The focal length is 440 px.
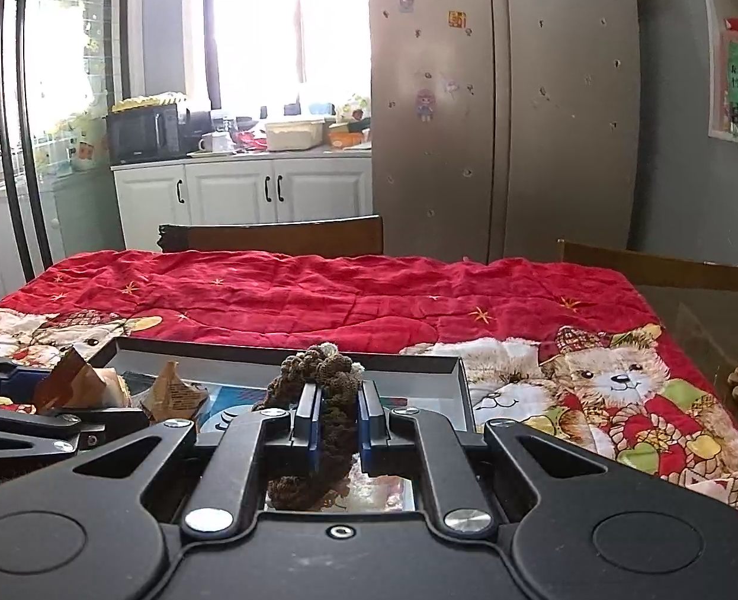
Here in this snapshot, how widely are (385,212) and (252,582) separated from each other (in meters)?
1.433

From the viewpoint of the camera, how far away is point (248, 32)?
1.981 m

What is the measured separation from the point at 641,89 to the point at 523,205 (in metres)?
0.631

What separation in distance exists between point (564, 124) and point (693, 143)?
432mm

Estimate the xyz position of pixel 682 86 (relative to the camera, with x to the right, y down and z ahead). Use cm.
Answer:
(96.4, -62.6, 96.9)

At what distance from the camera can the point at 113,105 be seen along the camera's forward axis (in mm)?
1944

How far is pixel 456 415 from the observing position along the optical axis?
0.318m

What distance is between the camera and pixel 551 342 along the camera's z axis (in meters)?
0.428

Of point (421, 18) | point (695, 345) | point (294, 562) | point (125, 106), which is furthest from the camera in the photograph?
point (125, 106)

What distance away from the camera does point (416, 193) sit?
1398mm

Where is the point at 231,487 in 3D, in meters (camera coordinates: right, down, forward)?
(-0.021, 0.030, 0.063)

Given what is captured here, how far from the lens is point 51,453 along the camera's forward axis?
110mm

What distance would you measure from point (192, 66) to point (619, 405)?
7.989 feet

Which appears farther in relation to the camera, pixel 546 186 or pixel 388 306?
pixel 546 186

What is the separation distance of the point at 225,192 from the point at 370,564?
1.989m

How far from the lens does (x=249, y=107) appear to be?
2.125 metres

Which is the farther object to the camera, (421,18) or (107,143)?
(107,143)

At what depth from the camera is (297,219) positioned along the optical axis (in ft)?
6.113

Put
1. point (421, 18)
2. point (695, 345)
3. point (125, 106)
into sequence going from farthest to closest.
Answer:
point (125, 106)
point (421, 18)
point (695, 345)

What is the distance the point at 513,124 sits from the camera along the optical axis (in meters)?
1.261

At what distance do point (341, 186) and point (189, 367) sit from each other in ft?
4.966

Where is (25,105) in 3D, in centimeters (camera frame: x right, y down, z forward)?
(-146.2, -82.7, 132.5)

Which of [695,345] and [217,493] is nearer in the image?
[217,493]
